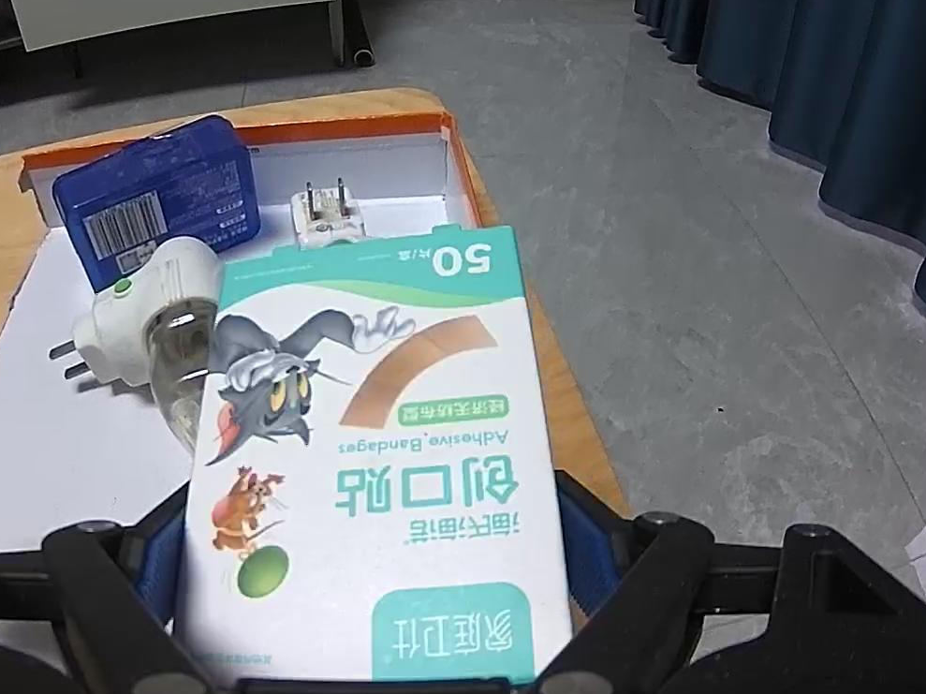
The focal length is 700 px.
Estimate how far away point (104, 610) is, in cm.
6.9
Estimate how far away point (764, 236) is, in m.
0.92
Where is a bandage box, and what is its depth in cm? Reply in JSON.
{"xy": [378, 443], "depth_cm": 11.5}
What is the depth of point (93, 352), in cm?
25.4
